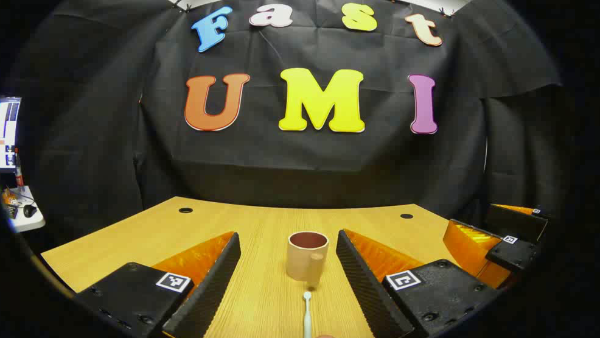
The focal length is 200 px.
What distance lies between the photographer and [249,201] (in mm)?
728

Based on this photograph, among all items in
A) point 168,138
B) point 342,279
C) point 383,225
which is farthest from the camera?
point 168,138

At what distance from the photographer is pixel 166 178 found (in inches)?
28.18

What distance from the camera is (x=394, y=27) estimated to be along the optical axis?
0.663 metres

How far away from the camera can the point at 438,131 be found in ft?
2.249

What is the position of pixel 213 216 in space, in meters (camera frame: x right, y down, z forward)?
(-0.282, 0.182, 0.579)

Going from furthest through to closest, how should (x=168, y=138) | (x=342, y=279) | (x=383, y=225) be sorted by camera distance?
(x=168, y=138) > (x=383, y=225) > (x=342, y=279)

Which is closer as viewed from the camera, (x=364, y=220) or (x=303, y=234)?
(x=303, y=234)

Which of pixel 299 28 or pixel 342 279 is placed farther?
pixel 299 28

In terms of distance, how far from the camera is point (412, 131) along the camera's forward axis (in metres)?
0.690

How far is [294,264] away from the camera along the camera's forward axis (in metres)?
0.300

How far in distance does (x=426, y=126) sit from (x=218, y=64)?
37.18 inches

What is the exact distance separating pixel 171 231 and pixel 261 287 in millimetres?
317

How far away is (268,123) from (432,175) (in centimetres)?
74.4

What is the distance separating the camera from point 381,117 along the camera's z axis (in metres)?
0.698

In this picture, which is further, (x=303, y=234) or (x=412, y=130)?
(x=412, y=130)

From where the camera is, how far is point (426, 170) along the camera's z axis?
717 millimetres

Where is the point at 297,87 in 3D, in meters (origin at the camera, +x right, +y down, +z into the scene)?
(-0.005, -0.355, 0.689)

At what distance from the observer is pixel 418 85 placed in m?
0.664

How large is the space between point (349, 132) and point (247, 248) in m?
0.564

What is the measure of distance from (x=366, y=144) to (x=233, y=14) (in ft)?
3.183

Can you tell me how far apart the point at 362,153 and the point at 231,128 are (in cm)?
51.0

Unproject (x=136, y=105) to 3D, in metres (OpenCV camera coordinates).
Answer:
(-0.716, -0.304, 0.584)
